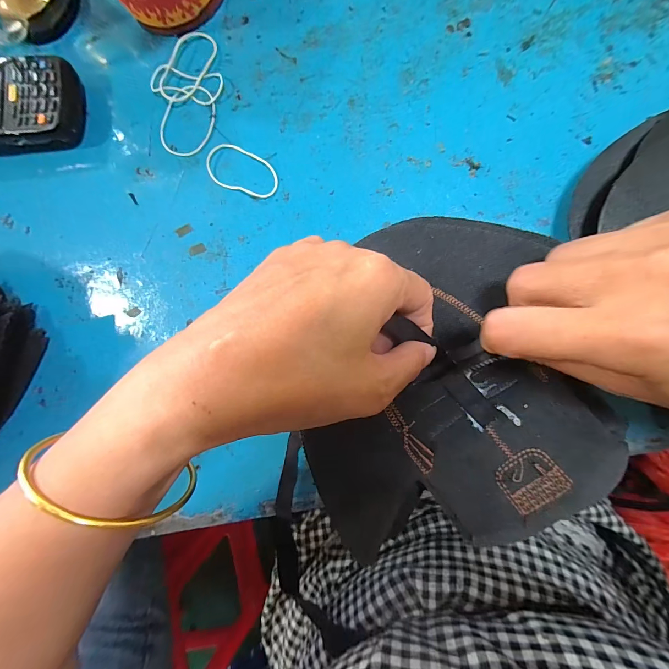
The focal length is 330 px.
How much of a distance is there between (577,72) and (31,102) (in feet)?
1.439

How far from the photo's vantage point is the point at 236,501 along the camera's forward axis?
267mm

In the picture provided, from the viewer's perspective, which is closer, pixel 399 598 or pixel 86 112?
pixel 399 598

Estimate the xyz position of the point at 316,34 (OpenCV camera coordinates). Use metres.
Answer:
(-0.015, -0.251, 0.274)

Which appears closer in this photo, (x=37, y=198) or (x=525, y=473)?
(x=525, y=473)

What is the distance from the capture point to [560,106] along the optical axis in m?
0.246

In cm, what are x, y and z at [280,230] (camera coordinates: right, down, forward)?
(-4.4, -8.6, 27.2)

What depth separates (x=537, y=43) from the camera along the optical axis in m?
0.249

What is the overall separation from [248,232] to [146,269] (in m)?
0.097

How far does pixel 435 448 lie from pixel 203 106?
12.82 inches

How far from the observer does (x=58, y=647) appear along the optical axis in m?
0.156

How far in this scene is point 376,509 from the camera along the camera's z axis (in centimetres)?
18.8

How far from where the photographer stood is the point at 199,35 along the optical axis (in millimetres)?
284

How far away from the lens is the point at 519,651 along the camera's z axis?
0.558 feet

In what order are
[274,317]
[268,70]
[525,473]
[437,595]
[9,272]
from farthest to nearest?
1. [9,272]
2. [268,70]
3. [437,595]
4. [525,473]
5. [274,317]

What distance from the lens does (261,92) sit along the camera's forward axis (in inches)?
10.96

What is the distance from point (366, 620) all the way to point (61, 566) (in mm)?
206

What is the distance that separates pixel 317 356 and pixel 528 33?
1.032ft

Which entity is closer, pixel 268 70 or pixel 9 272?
pixel 268 70

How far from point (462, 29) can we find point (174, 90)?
24.3 cm

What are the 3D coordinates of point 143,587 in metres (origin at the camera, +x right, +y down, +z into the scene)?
(-0.292, 0.388, 0.503)

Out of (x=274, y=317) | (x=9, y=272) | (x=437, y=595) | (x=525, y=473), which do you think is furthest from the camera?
(x=9, y=272)

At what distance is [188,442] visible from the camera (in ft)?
0.333
